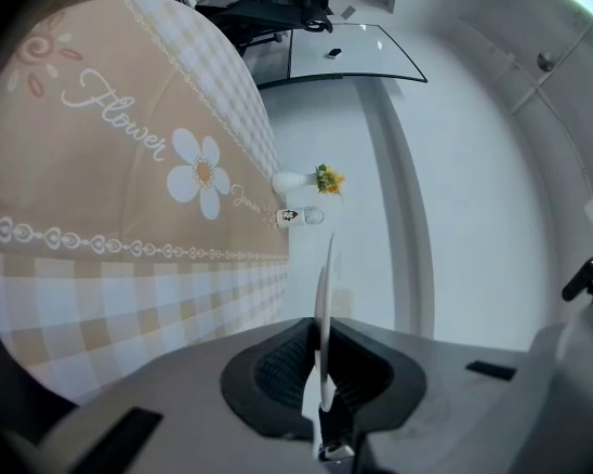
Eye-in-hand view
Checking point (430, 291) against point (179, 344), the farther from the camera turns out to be point (430, 291).
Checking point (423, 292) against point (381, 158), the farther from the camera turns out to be point (381, 158).
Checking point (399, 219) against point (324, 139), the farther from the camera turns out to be point (324, 139).
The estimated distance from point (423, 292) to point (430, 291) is 5.9 centimeters.
